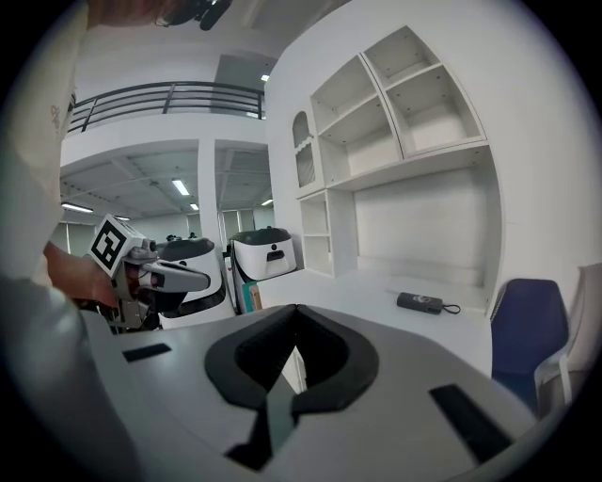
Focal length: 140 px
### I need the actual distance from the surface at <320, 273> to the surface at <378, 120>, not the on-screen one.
approx 0.939m

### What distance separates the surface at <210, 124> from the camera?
Close to 1.453m.

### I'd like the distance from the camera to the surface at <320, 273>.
Close to 0.887m.

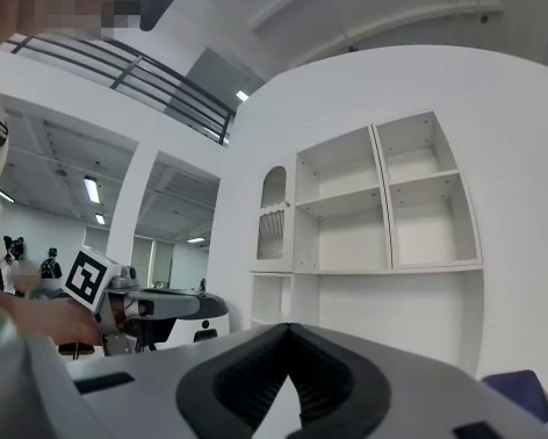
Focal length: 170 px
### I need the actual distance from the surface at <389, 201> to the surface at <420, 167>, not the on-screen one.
approx 0.392m

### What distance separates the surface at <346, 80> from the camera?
Close to 1.212m.

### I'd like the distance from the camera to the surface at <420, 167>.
Close to 0.689m.

